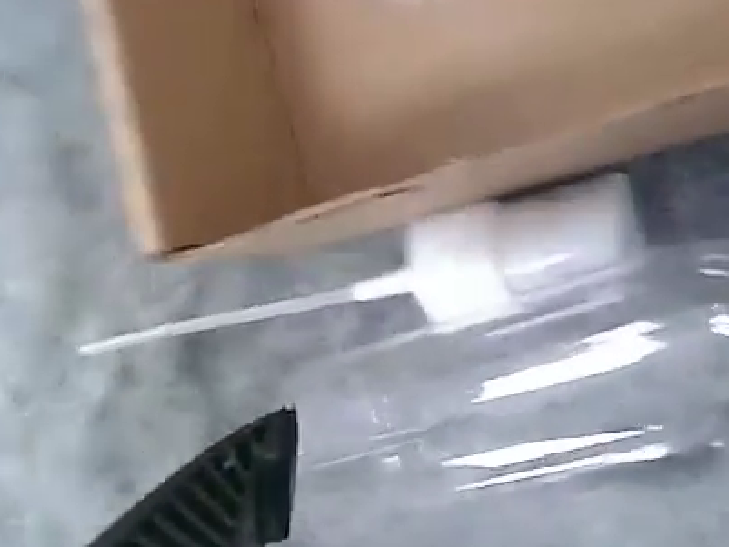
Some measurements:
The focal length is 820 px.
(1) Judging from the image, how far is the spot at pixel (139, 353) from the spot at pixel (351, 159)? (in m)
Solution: 0.080 m.
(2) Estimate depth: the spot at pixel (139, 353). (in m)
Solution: 0.222 m.
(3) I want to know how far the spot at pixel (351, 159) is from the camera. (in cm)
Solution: 19.6 cm.
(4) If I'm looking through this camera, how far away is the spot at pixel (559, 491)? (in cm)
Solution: 16.5 cm.
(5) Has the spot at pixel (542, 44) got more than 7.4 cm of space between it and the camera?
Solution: Yes.
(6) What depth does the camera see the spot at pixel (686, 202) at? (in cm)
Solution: 15.2 cm.
